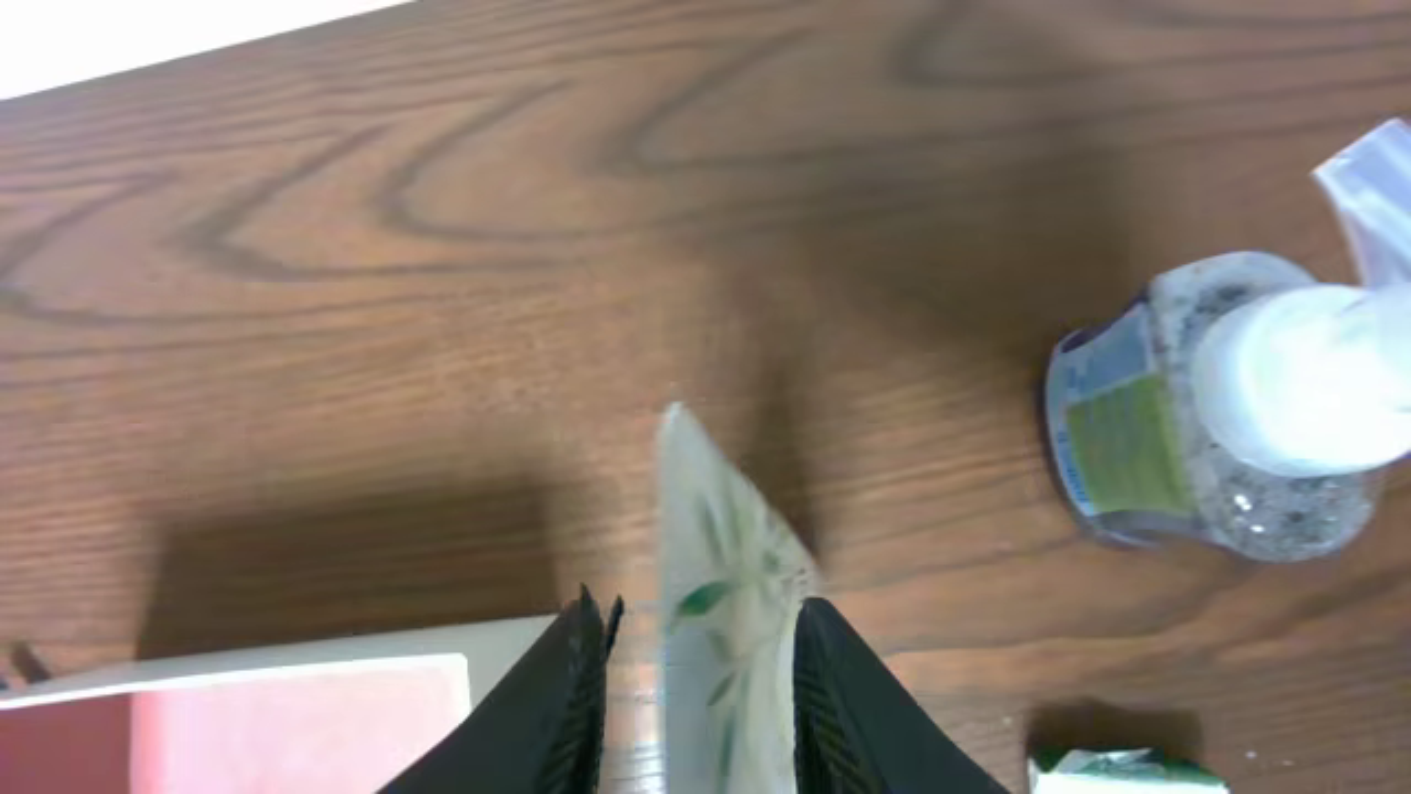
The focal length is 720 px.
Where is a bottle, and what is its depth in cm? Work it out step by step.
Pixel: (1226, 400)
Endpoints: (1203, 261), (1372, 511)
Apparent size = sqrt((1372 - 1203)^2 + (511 - 261)^2) = 302 px
Real size ≈ 7.1 cm
Depth = focal length * real size / apparent size = 720 * 7.1 / 302 = 16.9 cm
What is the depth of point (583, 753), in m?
0.082
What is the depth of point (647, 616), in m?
0.283
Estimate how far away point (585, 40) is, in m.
0.332
